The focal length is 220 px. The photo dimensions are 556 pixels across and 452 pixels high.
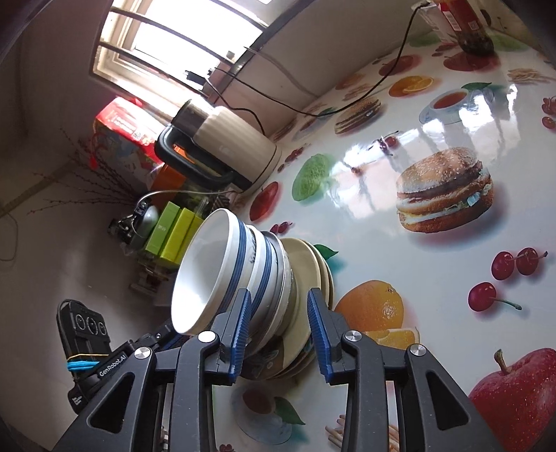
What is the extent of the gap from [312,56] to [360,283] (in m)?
0.514

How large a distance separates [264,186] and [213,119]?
17.4cm

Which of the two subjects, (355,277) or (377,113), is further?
(377,113)

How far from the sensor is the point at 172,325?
7.16 inches

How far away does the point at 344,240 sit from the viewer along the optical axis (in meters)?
0.207

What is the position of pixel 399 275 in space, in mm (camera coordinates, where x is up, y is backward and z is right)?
(-37, -144, 93)

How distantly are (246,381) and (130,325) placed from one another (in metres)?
1.014

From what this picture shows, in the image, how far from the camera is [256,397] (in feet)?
0.592

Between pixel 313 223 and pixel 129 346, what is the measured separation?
0.781ft

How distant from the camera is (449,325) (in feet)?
0.313

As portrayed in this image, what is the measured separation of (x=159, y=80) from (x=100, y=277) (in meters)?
0.947

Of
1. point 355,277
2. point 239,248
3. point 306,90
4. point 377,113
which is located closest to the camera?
point 239,248

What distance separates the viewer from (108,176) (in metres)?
0.751

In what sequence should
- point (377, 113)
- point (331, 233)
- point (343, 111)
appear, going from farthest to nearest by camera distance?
point (343, 111) → point (377, 113) → point (331, 233)

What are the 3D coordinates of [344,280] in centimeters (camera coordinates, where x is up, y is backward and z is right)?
(-4.8, -18.4, 6.0)

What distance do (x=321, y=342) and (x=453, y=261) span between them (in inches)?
4.44

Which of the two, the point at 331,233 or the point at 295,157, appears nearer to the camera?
the point at 331,233

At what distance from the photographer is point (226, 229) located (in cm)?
18.2

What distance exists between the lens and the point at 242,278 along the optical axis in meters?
0.138

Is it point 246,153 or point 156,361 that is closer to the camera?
point 156,361

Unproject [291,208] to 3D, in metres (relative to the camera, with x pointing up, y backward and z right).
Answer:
(0.026, -0.315, 0.020)

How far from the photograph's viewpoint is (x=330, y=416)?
0.383 ft

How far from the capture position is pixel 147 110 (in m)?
0.578
